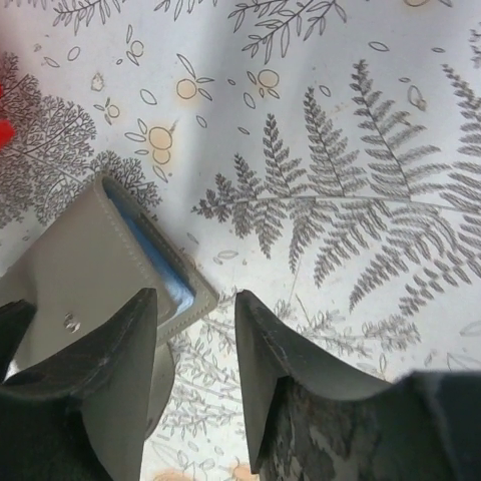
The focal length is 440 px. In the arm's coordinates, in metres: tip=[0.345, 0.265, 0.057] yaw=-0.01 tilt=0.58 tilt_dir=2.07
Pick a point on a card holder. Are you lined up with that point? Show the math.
Card holder: at (88, 265)
Where the gripper would land: (233, 243)
Error right in the picture ≈ -0.062 m
Error up in the picture ≈ -0.009 m
Picture right, in the arm's axes = (cos(yaw), sin(yaw)) = (cos(-0.01), sin(-0.01)) = (1.000, -0.010)
Picture up, in the arm's axes = (-sin(yaw), cos(yaw)) = (0.010, 1.000)
Move = error right × picture right + error up × picture up = -0.062 × (1.000, -0.010) + (-0.009) × (0.010, 1.000) = (-0.062, -0.008) m
Target = tip + move = (0.345, 0.265) + (-0.062, -0.008) = (0.283, 0.257) m
Distance to move = √((-0.062)² + (-0.008)²) = 0.063 m
Lined up (within 0.02 m)? 0.063 ≥ 0.02, so no
